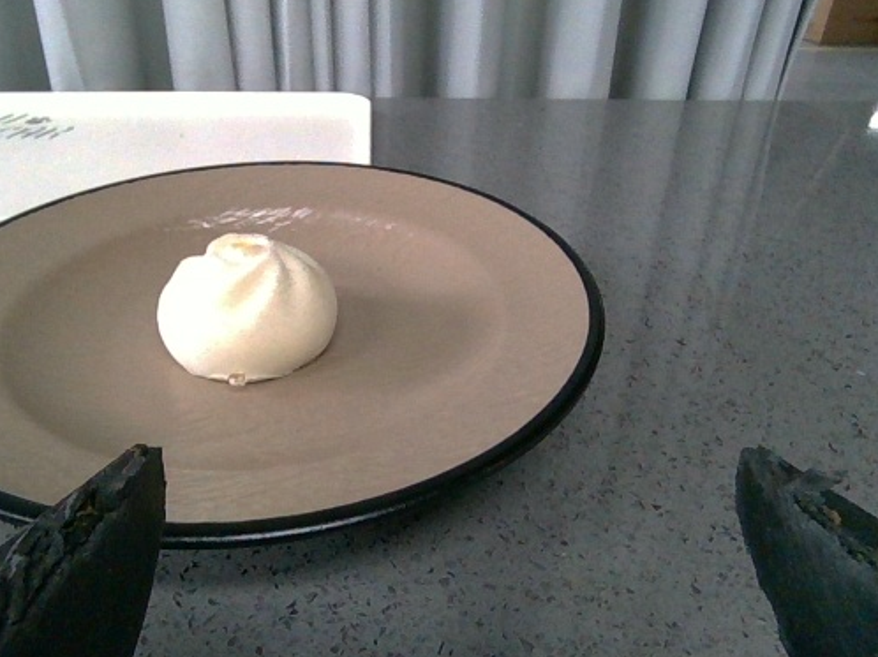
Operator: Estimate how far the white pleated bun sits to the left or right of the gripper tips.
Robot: left 4.9 cm
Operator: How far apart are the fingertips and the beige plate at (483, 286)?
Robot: 16.5 cm
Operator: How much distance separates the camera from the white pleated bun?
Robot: 21.8 cm
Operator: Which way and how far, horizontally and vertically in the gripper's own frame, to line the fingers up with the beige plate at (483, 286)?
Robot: right 3.1 cm; down 5.3 cm
